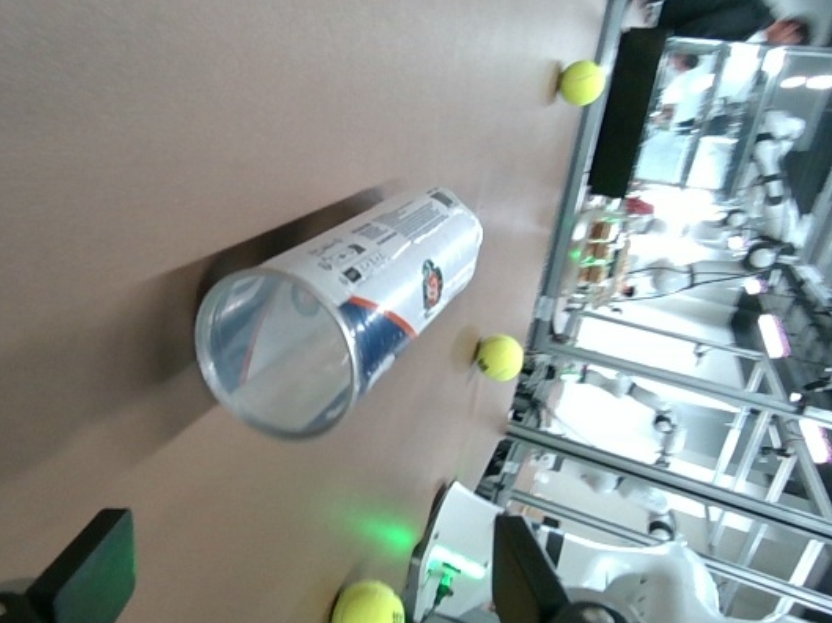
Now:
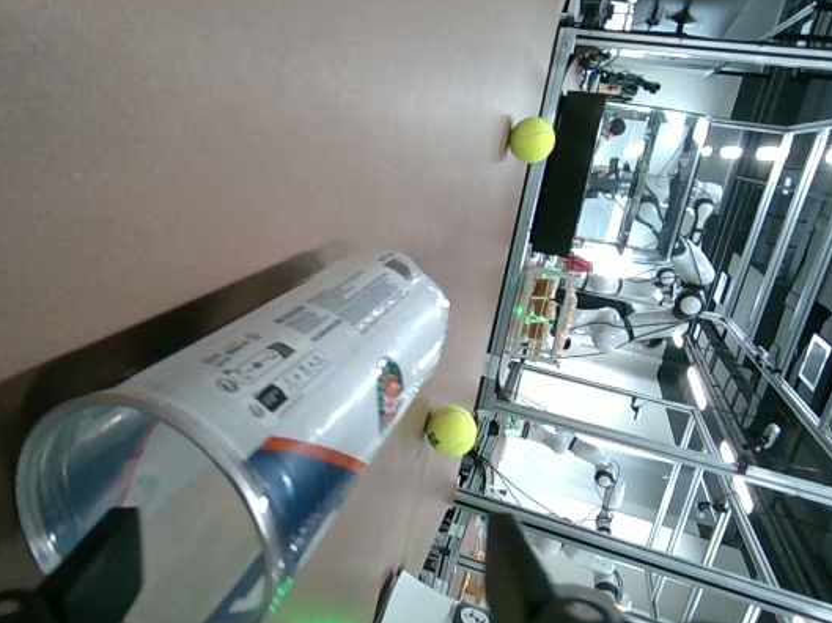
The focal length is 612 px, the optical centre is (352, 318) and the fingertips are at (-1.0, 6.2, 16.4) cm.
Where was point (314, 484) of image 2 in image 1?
[380, 331]
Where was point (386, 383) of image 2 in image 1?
[429, 277]
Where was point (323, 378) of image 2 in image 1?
[384, 267]
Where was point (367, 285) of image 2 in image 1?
[416, 210]
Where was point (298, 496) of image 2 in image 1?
[370, 337]
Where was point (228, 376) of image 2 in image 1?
[325, 261]
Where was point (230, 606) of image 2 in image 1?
[325, 414]
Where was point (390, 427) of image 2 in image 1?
[433, 311]
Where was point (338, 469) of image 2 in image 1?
[395, 326]
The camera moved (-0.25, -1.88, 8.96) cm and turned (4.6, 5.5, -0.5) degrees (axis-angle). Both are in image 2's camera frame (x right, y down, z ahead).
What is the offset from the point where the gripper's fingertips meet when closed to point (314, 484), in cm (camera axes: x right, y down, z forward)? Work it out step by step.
In image 1: (380, 331)
Lens distortion: small
With the camera's turn undone = (380, 331) rotated by (-4.6, -5.5, 0.5) degrees = (321, 380)
Parallax in y = 380 - 484 = -104 px
Pixels from centre = 380 - 318 = 62 px
Depth = (focal length · move down - pixels from centre · move ahead) / parallax = (612 · (-1.88) - 62 · 8.96) / (-104) = (-1150.56 - 555.52) / (-104) = -1706.08 / (-104) = 16.4 cm
Right of the camera = (x - centre x) · depth / focal length = (314 - 352) · 16.4 / 612 = -1.0 cm
Down from the camera = (y - centre y) · depth / focal length = (484 - 318) · 16.4 / 612 = 4.4 cm
Offset = (right, down, depth) - fingertips = (-1.0, 4.4, 16.4) - (-1.0, 6.2, 16.4) = (0.0, -1.8, 0.0) cm
Between the fingers? maybe
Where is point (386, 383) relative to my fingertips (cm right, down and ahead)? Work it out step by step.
In image 1: (429, 277)
Lens distortion: small
With the camera's turn undone = (429, 277) rotated by (-4.6, -5.5, 0.5) degrees = (370, 327)
Parallax in y = 327 - 383 = -56 px
Pixels from centre = 327 - 318 = 9 px
Depth = (focal length · move down - pixels from centre · move ahead) / parallax = (612 · (-1.88) - 9 · 8.96) / (-56) = (-1150.56 - 80.64) / (-56) = -1231.2 / (-56) = 22.0 cm
Right of the camera = (x - centre x) · depth / focal length = (386 - 352) · 22.0 / 612 = 1.2 cm
Down from the camera = (y - centre y) · depth / focal length = (383 - 318) · 22.0 / 612 = 2.3 cm
Offset = (right, down, depth) - fingertips = (1.2, 2.3, 22.0) - (-1.0, 6.2, 16.4) = (2.2, -3.9, 5.6) cm
Between the fingers? no
